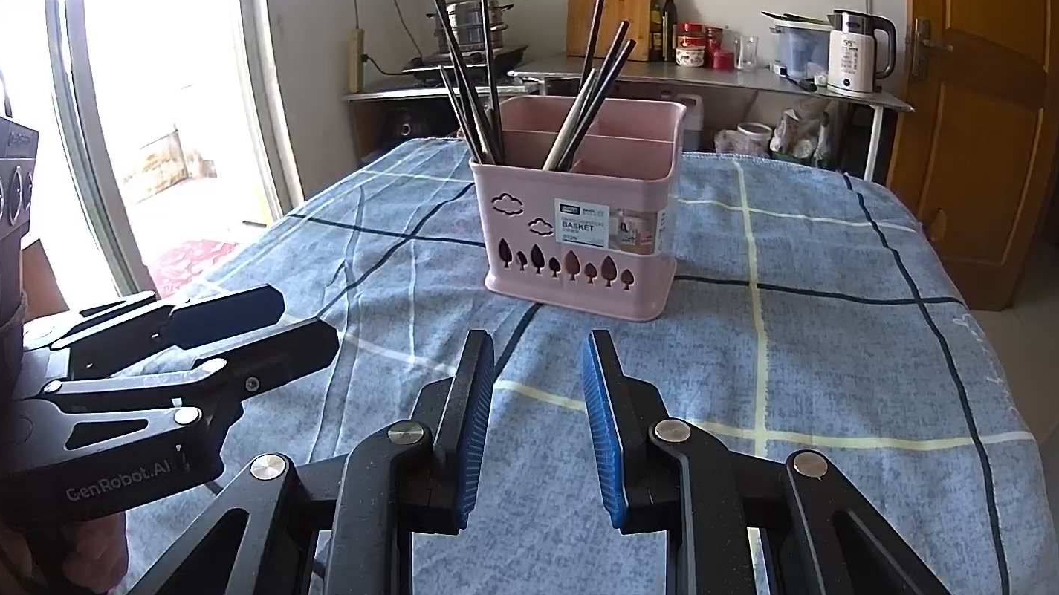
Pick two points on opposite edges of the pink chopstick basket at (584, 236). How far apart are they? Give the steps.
Real span ≈ 14.3 cm
Opposite edges: (478, 200), (674, 212)
Apparent span = √((674 - 478)² + (212 - 200)²) = 196 px
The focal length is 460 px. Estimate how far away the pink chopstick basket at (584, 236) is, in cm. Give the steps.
Distance = focal length · real span / apparent span = 460 · 14.3 / 196 = 33.6 cm
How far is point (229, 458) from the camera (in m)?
0.212
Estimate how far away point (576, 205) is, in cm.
30.8
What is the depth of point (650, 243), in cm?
30.0
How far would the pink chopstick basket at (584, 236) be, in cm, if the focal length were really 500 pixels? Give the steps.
Distance = focal length · real span / apparent span = 500 · 14.3 / 196 = 36.5 cm
